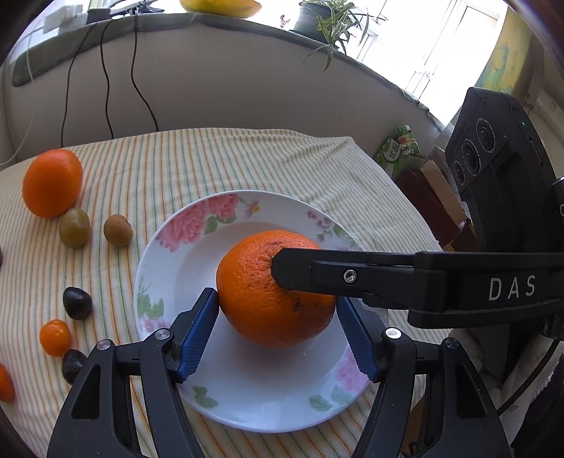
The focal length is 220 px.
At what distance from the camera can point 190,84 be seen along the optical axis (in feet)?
1.078

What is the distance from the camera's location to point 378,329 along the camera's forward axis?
0.076 m

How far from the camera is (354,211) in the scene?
27.2 centimetres

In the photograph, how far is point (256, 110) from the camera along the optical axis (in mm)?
445

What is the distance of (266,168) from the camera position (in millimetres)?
266

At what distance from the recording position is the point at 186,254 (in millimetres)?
140

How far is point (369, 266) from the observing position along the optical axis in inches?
2.76

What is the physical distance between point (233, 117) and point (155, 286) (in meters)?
0.442

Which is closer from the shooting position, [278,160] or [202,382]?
[202,382]

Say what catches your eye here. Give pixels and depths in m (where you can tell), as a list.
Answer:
- white floral plate (247,398): 0.093 m
- large orange (268,292): 0.098 m
- dark plum (77,302)
- brown longan (118,230): 0.133 m
- kumquat (55,336)
- green plum (74,228)

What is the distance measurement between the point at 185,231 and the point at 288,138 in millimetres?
253

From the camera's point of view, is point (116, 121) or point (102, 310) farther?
point (116, 121)

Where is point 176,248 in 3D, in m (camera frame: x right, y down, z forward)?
(-0.068, 0.010, 0.135)

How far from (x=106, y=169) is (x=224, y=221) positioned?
16.7 centimetres

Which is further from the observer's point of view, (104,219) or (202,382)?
(104,219)

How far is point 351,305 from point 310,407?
0.068 metres

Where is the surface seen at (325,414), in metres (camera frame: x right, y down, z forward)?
(0.027, 0.102, 0.088)

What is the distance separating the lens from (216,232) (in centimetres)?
16.1
